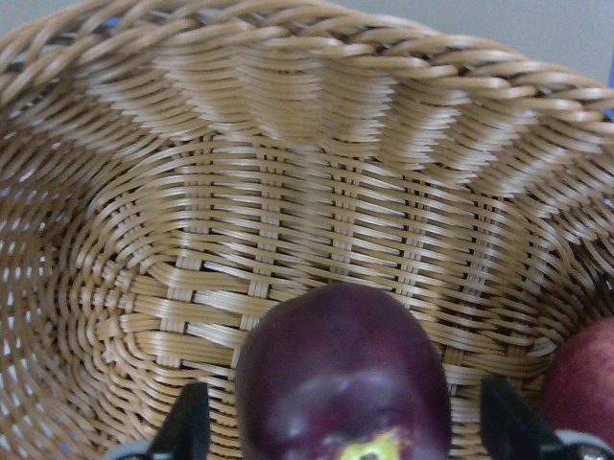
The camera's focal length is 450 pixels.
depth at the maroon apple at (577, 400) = 168 mm
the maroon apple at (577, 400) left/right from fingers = 89 mm right
